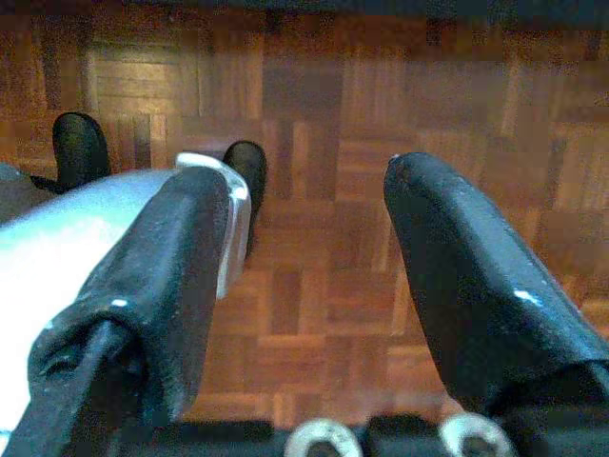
Query: Straight-line distance, the parquet floor at (315, 218) to the point at (374, 378) (centimetres)?
Result: 36.6 cm.
Query: Distance from the point at (304, 162) to the point at (562, 124) (centimetres)?
Result: 47.3 cm.
Query: So which is further, the point at (304, 162) or the point at (374, 378)?
Result: The point at (374, 378).
Query: depth from camera for the parquet floor at (315, 218)
Measure in centimetres.
Result: 67.5 cm.
Query: The point at (501, 393) and the point at (372, 314): which one is nearer to the camera?
Result: The point at (501, 393).
Query: Could you tell me how far apart the point at (501, 393) and the point at (329, 53) really are (centimetres)?
Result: 62.3 cm.
